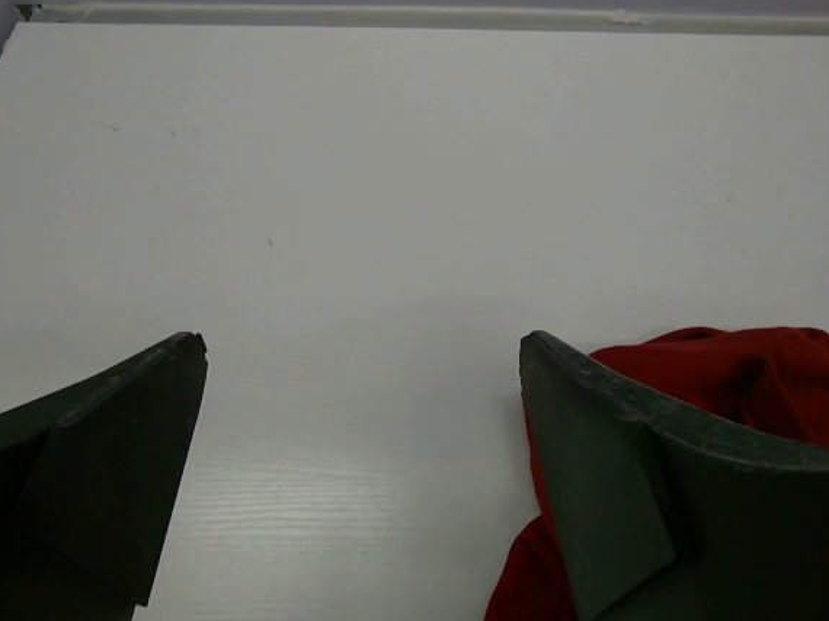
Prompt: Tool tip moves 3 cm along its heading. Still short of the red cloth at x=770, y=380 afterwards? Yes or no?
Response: yes

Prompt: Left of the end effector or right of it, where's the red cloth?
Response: right

